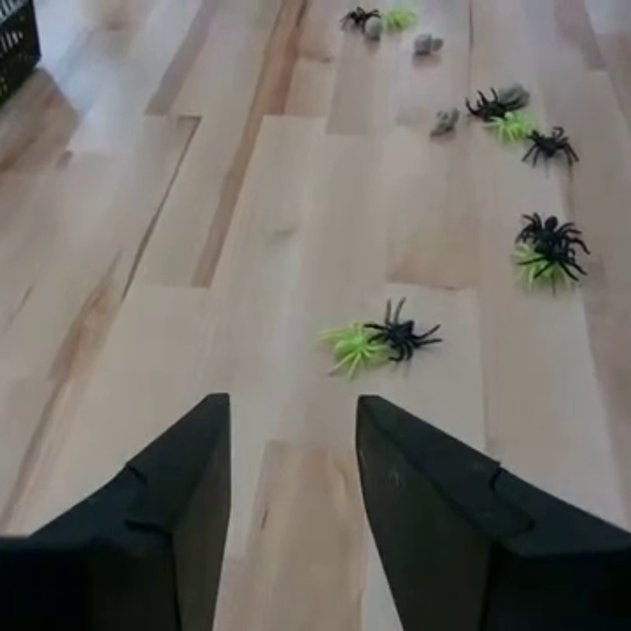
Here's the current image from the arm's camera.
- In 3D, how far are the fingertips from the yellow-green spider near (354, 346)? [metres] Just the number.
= 0.154
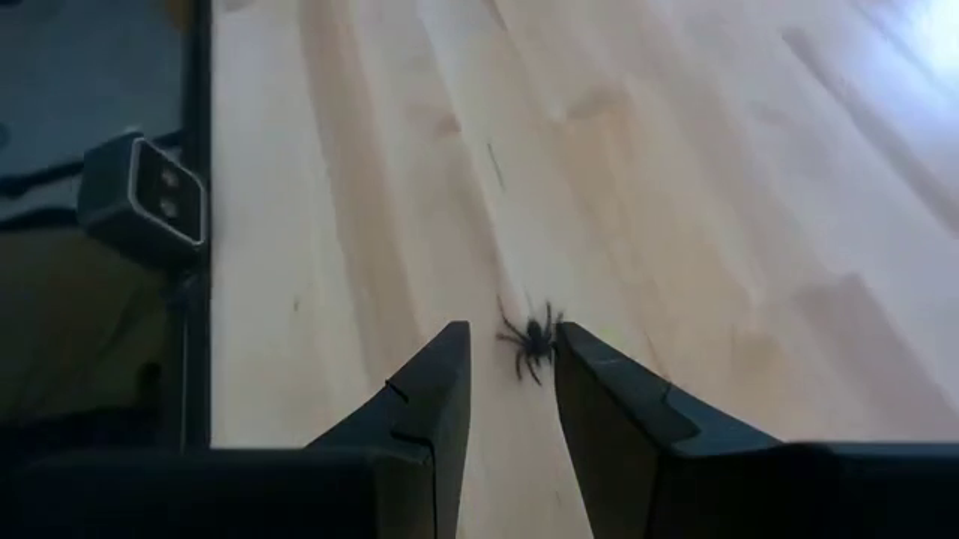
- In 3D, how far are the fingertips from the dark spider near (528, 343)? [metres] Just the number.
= 0.093
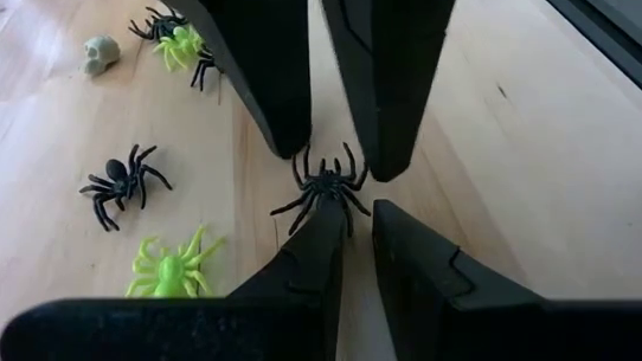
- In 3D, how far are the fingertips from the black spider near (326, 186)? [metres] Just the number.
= 0.016
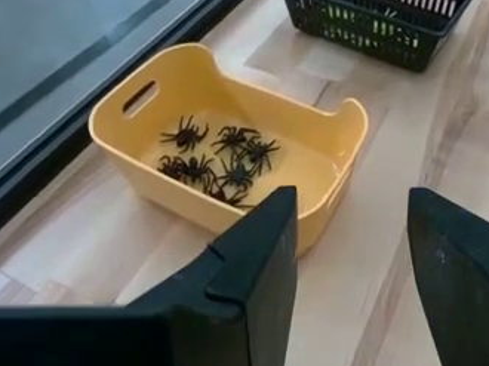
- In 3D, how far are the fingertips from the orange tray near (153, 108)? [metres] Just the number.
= 0.251
